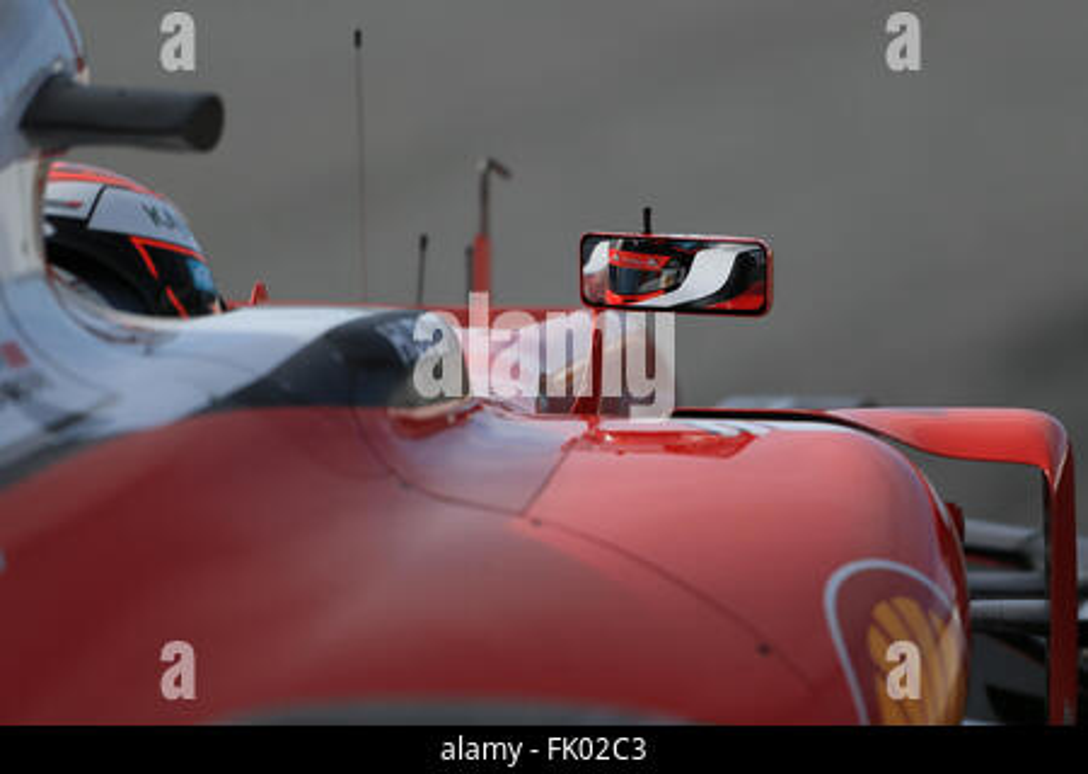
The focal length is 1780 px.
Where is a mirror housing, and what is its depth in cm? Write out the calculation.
Position in the image: (675, 274)
Endpoints: (581, 269), (772, 279)
Span in the image = √((772 − 581)² + (279 − 269)²) = 191 px
Physical span ≈ 18.1 cm
Depth = focal length × physical span ÷ span in the image = 1780 × 18.1 ÷ 191 = 168.7 cm
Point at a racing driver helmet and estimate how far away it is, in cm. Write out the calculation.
Position in the image: (124, 245)
Endpoints: (47, 185), (221, 310)
Span in the image = √((221 − 47)² + (310 − 185)²) = 214 px
Physical span ≈ 21.9 cm
Depth = focal length × physical span ÷ span in the image = 1780 × 21.9 ÷ 214 = 182.2 cm
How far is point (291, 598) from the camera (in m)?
1.218
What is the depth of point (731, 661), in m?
1.210
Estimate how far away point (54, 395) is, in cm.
127.4
